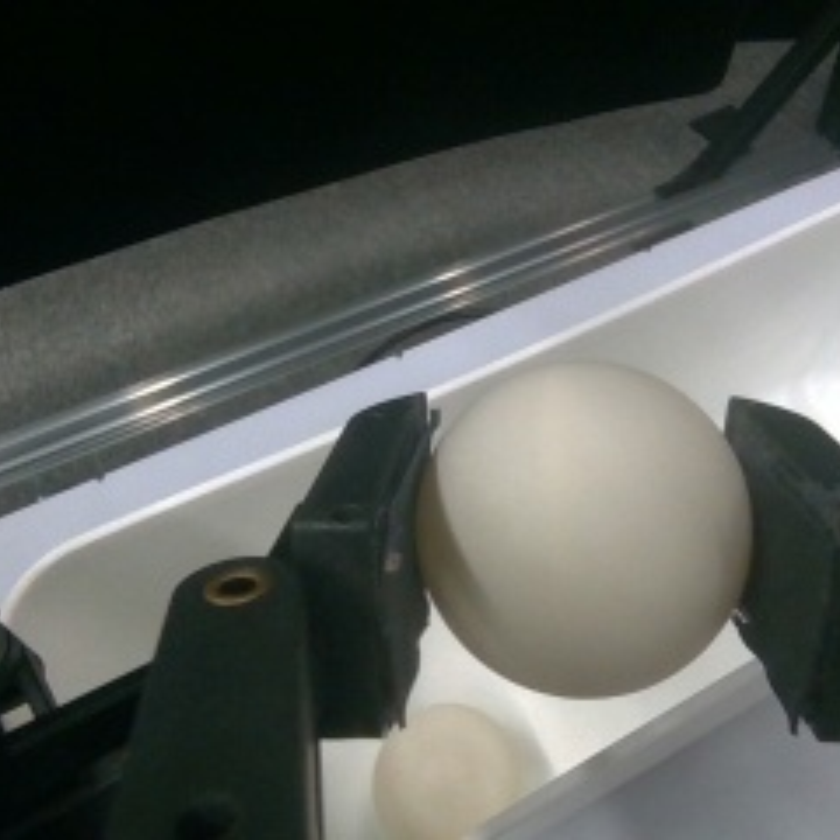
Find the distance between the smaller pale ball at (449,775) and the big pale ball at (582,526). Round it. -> 0.17 m
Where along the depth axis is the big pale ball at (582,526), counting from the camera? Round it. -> 0.08 m
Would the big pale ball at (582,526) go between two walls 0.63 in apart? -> no
